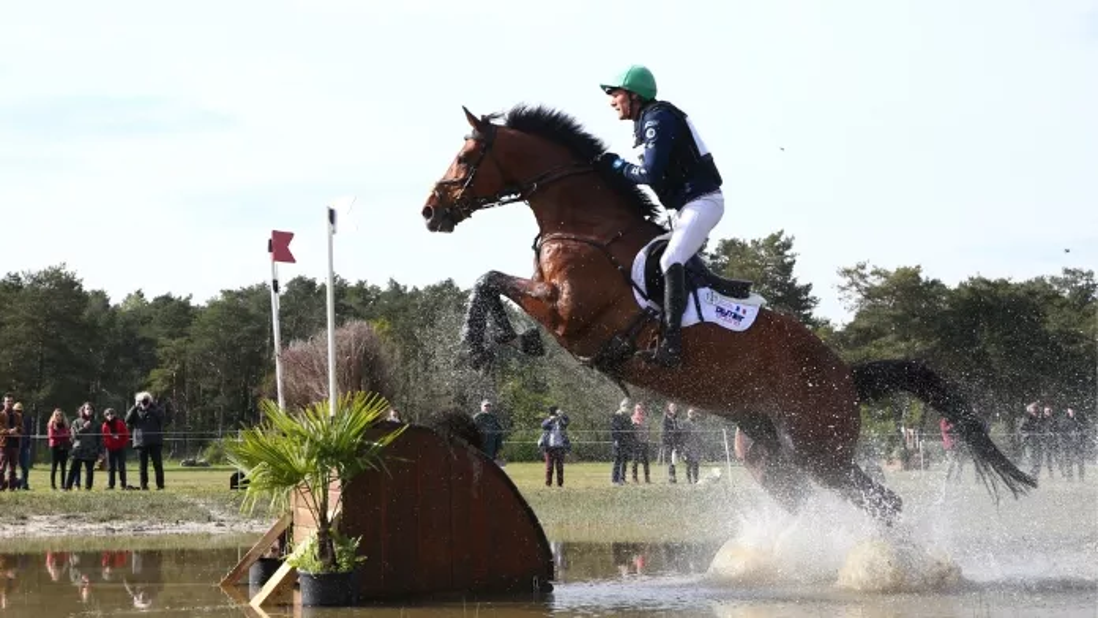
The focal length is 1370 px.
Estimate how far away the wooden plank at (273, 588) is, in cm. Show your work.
Endpoints: (294, 567), (254, 609)
Actual span: about 33.2 cm
Span in pixels = sqrt((294 - 254)^2 + (609 - 567)^2) = 58 px
Distance from the camera = focal length * actual span / span in pixels = 1370 * 33.2 / 58 = 784.2 cm
